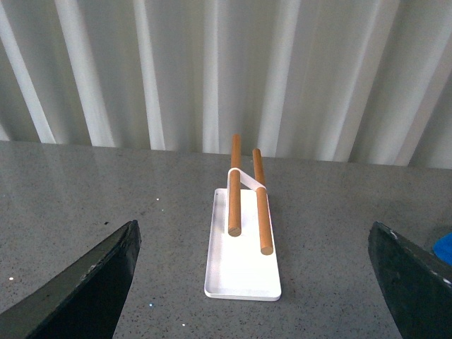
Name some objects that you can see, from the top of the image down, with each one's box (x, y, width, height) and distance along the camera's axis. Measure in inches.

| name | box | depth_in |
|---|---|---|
| brown wooden cylinder | [228, 134, 14, 103] | 12.5 |
| brown wooden cylinder | [253, 148, 20, 107] | 12.9 |
| white rectangular tray | [204, 189, 77, 112] | 17.0 |
| blue round object | [433, 233, 19, 33] | 18.3 |

